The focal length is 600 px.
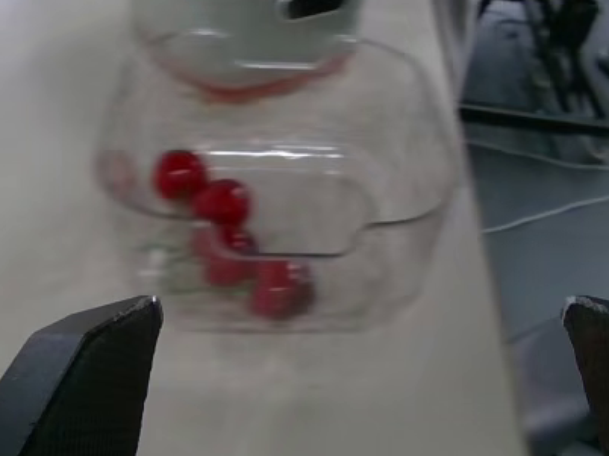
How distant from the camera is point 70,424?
2.55 inches

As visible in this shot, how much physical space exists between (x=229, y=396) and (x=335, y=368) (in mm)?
48

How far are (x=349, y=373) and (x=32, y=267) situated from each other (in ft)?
0.524

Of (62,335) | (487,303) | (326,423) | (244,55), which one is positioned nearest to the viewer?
(62,335)

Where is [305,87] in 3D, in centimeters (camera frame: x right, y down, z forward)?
(0.1, -9.8, 42.5)

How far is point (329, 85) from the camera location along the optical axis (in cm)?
43.0

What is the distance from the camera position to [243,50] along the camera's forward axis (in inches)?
14.99

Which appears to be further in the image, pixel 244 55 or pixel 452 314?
pixel 244 55

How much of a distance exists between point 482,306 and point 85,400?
256 mm

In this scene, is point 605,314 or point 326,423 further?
point 326,423

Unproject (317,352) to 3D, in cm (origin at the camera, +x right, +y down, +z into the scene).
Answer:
(0.6, 5.6, 26.6)

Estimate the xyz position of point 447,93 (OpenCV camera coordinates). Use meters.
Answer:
(0.104, -0.097, 0.440)

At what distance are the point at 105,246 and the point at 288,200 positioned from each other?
102 millimetres

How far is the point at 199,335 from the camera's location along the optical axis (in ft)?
0.876

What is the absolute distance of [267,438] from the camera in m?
0.232

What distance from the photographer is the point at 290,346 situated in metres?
0.267

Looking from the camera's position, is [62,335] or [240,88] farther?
[240,88]

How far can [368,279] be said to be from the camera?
0.298 metres

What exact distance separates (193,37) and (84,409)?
13.37 inches

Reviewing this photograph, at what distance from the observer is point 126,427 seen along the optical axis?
81mm

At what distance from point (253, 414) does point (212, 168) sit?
0.161 metres

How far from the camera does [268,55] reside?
0.390 meters

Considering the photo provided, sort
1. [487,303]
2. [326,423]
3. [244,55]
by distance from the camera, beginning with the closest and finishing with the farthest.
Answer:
1. [326,423]
2. [487,303]
3. [244,55]
